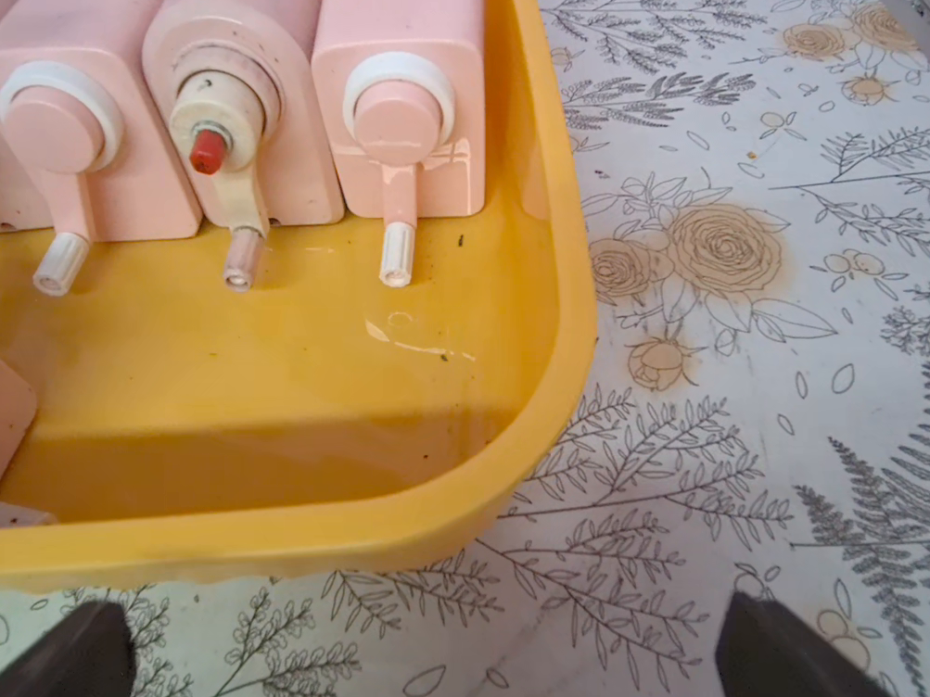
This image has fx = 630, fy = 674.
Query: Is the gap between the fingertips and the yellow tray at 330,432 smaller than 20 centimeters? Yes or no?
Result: yes
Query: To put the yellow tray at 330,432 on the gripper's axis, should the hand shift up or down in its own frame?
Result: down
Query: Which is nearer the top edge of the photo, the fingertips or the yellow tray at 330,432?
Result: the yellow tray at 330,432
